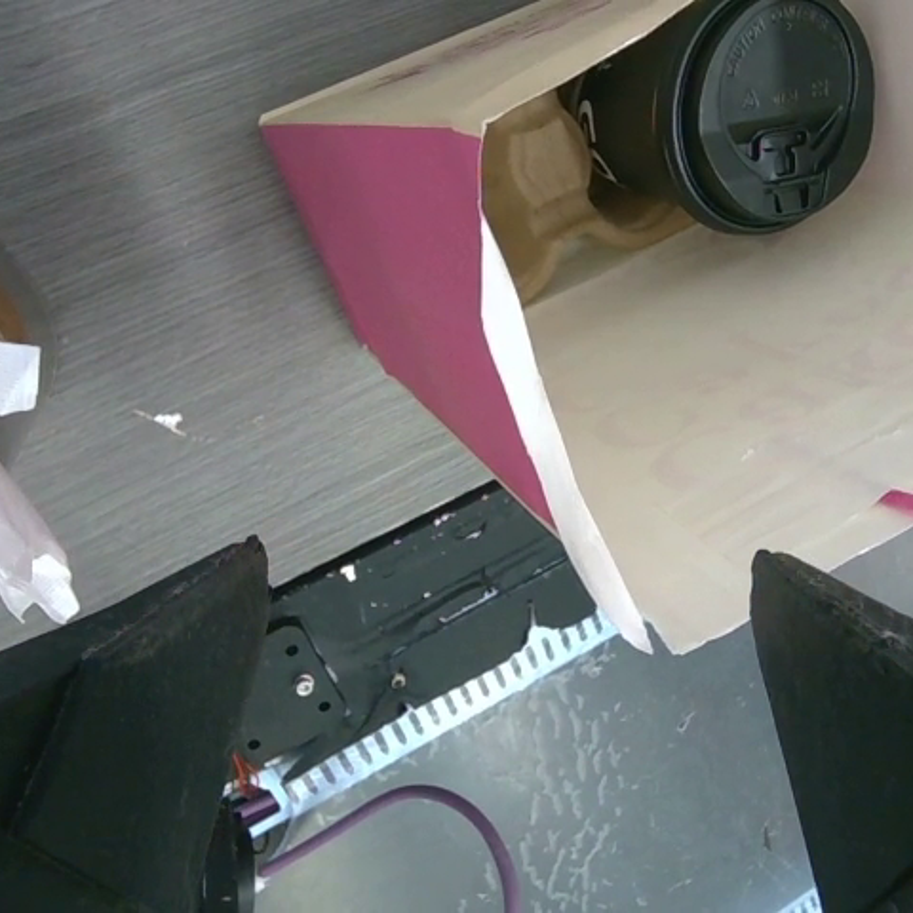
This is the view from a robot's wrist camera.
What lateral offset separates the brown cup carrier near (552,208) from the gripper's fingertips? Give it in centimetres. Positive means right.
1.8
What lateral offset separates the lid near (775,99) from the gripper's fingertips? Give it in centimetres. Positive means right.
9.5
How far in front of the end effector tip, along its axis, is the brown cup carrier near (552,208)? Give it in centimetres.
25.8
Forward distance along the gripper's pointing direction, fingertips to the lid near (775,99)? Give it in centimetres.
21.1
